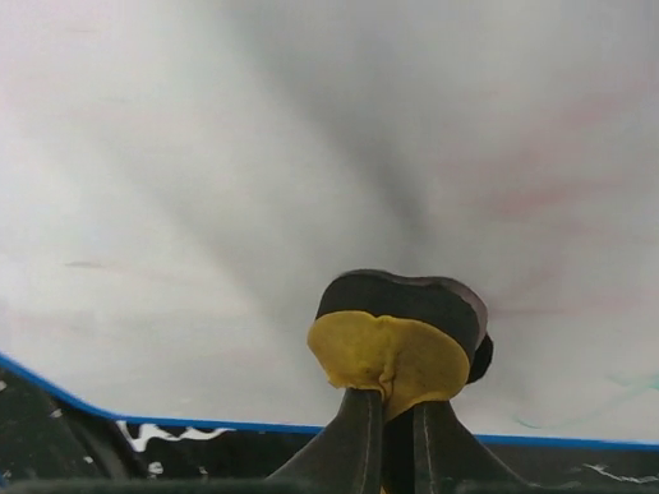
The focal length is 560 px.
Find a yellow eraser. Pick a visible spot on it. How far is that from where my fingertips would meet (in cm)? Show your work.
Where the fingertips would meet: pixel (379, 377), depth ~ 14.9 cm
Yellow eraser: pixel (390, 349), depth ~ 11.2 cm
Ahead = object depth - fingertip depth = 11.2 - 14.9 = -3.7 cm
Right of the fingertips ~ 0.4 cm
Down from the fingertips ~ -1.0 cm
Distance = sqrt(ahead**2 + right**2 + down**2) = sqrt((-3.7)**2 + 0.4**2 + (-1.0)**2) = 3.9 cm
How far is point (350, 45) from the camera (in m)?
0.162
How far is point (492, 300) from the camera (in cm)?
18.5
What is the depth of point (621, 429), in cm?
19.4
